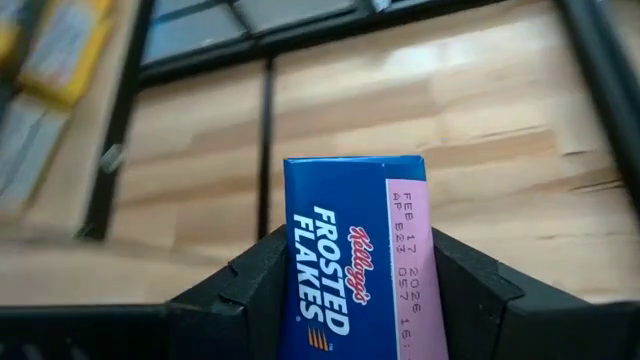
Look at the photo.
**Question:** closer to camera: the point at column 295, row 223 or the point at column 585, row 101?
**Answer:** the point at column 295, row 223

**Question:** Estimate depth: the point at column 418, row 239. Give it in centimetres.
**Answer:** approx. 8.5 cm

**Question:** What's the z-distance of the point at column 342, row 50 from the camera? Give it in centimetres.
**Answer:** approx. 30.4 cm

**Question:** which one is more distant the point at column 504, row 143 or the point at column 512, row 303
**Answer:** the point at column 504, row 143

**Question:** Work out how far the point at column 529, row 26 is from the camera's viewpoint. Give it in centimetres.
**Answer:** approx. 25.6 cm

**Question:** Distance of the point at column 504, row 143 relative to the point at column 295, row 223? Give it in centimetres.
**Answer:** approx. 19.9 cm

